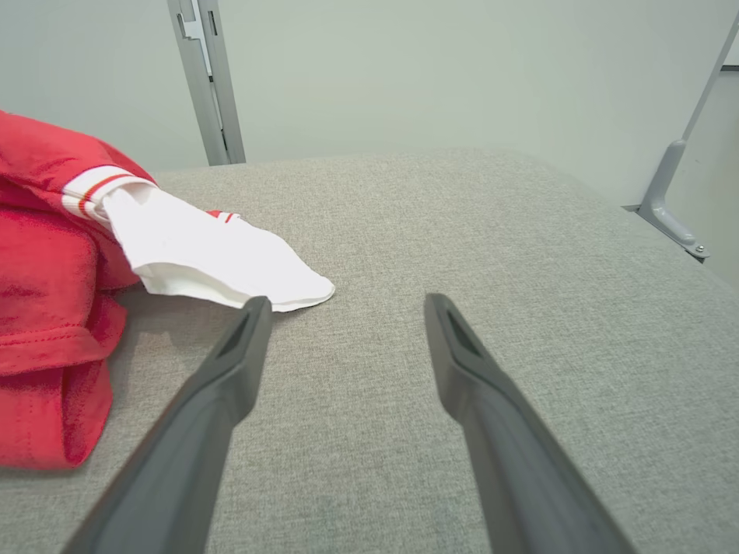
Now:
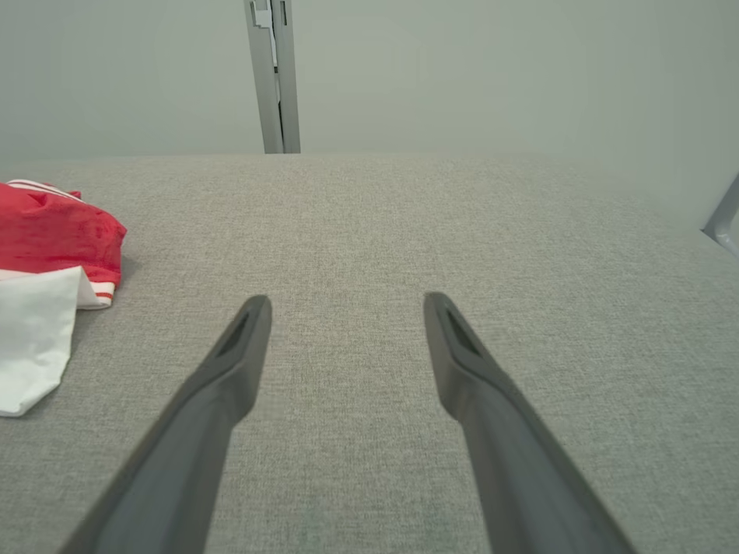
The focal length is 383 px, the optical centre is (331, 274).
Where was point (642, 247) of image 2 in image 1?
[563, 230]
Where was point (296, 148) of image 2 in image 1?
[241, 158]
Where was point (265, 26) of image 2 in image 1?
[195, 37]
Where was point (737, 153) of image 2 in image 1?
[662, 130]
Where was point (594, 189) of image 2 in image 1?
[521, 178]
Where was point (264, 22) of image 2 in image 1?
[193, 33]
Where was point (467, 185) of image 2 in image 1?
[399, 183]
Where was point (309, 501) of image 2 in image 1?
[234, 520]
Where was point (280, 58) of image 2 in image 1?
[214, 67]
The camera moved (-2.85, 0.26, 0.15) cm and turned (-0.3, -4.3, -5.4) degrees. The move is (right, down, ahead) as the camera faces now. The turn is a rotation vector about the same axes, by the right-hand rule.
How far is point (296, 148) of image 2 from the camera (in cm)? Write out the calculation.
In image 1: (241, 158)
Lens distortion: small
Without the rotation = (241, 158) rotated by (0.3, 4.3, 5.4) degrees = (282, 151)
Shift in x = 282 − 296 = -14 px
Pixels from centre = 282 − 331 = -49 px
Depth = (focal length × move right − pixels from centre × move ahead) / shift = (383 × (-2.85) − (-49) × 0.15) / (-14) = (-1091.55 − (-7.35)) / (-14) = -1084.2 / (-14) = 77.4 cm
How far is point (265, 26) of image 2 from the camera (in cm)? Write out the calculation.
In image 1: (195, 37)
Lens distortion: small
Without the rotation = (195, 37) rotated by (0.3, 4.3, 5.4) degrees = (248, 29)
Shift in x = 248 − 265 = -17 px
Pixels from centre = 248 − 331 = -83 px
Depth = (focal length × move right − pixels from centre × move ahead) / shift = (383 × (-2.85) − (-83) × 0.15) / (-17) = (-1091.55 − (-12.45)) / (-17) = -1079.1 / (-17) = 63.5 cm
